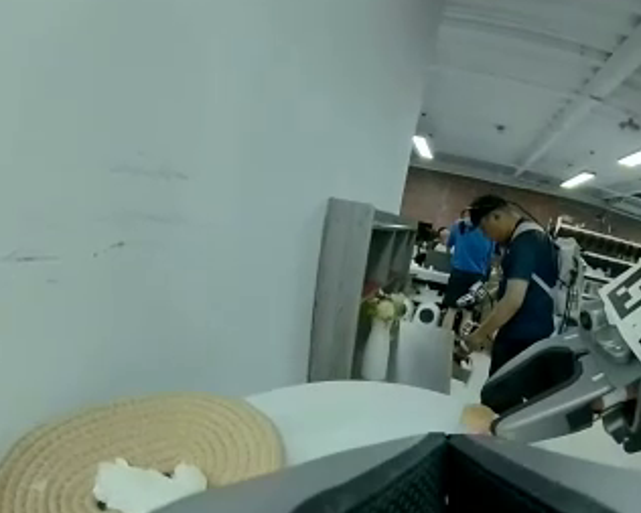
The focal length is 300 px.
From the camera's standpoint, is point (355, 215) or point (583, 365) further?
point (355, 215)

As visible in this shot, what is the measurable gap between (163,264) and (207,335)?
0.162 m

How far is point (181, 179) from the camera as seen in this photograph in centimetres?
44.8

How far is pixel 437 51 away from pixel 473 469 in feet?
11.002

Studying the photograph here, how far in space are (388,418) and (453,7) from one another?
2696mm

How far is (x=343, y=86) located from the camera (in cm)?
81.4

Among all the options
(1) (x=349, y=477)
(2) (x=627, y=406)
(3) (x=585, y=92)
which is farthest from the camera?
(3) (x=585, y=92)

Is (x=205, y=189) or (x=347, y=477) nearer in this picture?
(x=347, y=477)

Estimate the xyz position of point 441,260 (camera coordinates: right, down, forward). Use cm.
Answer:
(151.9, 3.4, 372.1)

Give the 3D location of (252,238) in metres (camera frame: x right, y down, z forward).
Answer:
(-0.131, -0.035, 0.626)

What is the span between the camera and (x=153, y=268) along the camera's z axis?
16.98 inches

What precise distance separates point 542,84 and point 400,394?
10.384 feet

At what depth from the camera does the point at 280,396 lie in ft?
1.384

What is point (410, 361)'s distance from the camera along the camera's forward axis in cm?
130.5

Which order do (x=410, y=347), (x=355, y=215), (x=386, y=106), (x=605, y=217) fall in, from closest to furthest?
1. (x=355, y=215)
2. (x=386, y=106)
3. (x=410, y=347)
4. (x=605, y=217)

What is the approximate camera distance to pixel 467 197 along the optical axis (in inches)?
165.60

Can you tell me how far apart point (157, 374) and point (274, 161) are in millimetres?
431

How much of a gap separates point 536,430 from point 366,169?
107.8 centimetres

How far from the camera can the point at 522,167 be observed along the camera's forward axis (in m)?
3.744

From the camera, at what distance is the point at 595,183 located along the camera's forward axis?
10.651ft

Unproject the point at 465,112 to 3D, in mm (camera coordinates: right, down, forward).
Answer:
(1732, -1930, 3500)

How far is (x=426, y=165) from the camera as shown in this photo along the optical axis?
4393 mm
